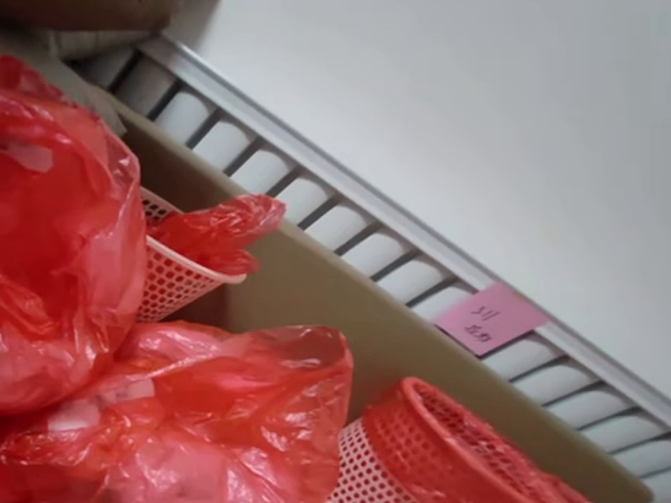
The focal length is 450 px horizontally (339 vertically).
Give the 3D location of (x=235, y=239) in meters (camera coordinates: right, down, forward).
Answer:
(-0.107, -0.022, 0.529)

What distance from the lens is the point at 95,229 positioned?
0.939 ft

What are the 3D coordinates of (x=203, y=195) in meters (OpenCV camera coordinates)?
(-0.205, -0.124, 0.764)

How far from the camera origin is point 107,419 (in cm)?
30.5

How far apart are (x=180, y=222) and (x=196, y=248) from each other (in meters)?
0.05

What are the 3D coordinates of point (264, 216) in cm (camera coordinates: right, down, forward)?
(-7.8, -5.3, 54.5)

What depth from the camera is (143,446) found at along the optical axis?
0.30 meters

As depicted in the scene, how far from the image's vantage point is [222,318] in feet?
2.59

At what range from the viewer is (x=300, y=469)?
13.88 inches

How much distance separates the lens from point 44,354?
245mm

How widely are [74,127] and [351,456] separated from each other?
0.69 meters

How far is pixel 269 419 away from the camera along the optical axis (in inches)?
14.66

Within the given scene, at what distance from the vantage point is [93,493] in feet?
0.83

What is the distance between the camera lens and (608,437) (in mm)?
1211
